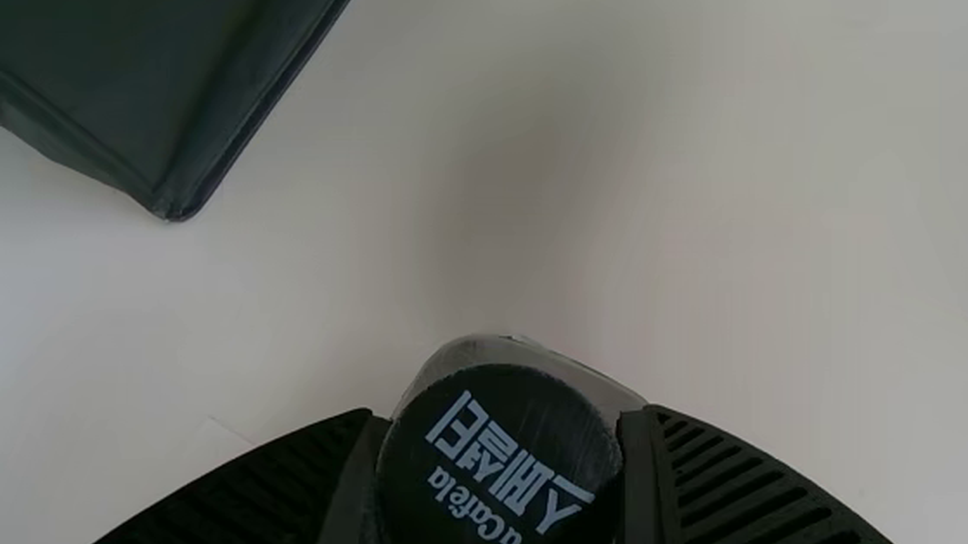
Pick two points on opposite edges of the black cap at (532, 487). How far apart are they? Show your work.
Real size ≈ 3.7 cm
Edge pixels: (380, 487), (617, 487)
Size in pixels = 617 - 380 = 237 px
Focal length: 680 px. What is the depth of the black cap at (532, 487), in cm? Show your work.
Distance = focal length * real size / size in pixels = 680 * 3.7 / 237 = 10.6 cm
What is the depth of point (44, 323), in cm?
28.8
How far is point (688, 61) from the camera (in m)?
0.30
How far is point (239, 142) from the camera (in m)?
0.30
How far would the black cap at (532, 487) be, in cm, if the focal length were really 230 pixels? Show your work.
Distance = focal length * real size / size in pixels = 230 * 3.7 / 237 = 3.6 cm
